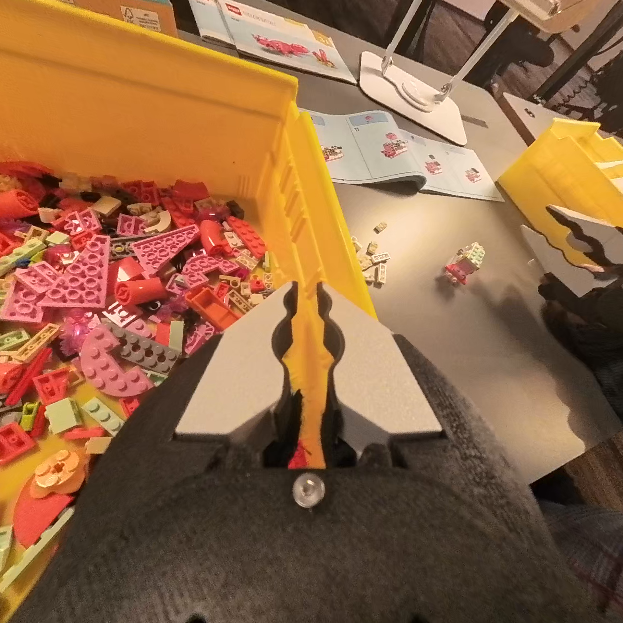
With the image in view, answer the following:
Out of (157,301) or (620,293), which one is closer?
(157,301)

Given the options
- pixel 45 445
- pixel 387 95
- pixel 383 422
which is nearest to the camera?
pixel 383 422

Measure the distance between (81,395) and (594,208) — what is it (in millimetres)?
617

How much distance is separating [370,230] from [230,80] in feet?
0.616

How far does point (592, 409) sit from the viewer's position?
31.1 centimetres

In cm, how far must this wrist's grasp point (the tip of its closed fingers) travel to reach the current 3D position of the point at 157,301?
10.9

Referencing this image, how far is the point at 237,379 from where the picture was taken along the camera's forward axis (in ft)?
0.255

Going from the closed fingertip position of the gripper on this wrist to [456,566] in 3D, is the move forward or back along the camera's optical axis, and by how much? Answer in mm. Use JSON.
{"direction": "back", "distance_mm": 111}

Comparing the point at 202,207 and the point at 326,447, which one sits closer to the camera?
the point at 326,447

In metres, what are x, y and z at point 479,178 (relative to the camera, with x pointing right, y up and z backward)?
(0.290, 0.230, -0.451)

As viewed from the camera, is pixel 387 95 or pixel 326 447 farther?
pixel 387 95

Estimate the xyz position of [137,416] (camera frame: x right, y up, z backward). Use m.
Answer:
(-0.045, -0.027, -0.067)

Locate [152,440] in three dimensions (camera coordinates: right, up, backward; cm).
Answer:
(-3.8, -3.1, -6.2)

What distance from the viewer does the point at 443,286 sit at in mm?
308

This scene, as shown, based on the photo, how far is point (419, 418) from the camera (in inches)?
2.66

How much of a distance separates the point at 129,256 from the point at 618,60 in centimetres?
461.0

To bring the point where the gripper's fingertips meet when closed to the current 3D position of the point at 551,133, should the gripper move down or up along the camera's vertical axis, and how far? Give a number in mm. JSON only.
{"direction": "up", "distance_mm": 248}

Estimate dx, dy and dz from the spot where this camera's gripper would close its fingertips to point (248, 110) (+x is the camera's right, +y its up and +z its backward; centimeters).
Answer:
(-4.6, 12.9, -3.6)

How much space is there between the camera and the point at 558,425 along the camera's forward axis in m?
0.282

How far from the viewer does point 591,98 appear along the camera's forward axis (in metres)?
3.082

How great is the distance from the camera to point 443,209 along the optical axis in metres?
0.375

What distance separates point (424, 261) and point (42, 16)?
34.1 cm

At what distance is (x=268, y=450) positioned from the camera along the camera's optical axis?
0.528 feet

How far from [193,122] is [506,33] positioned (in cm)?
284.6

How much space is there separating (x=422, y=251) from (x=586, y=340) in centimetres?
24.3

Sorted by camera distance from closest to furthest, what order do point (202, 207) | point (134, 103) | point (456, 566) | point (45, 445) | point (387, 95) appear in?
point (456, 566), point (45, 445), point (134, 103), point (202, 207), point (387, 95)

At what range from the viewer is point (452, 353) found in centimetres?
27.0
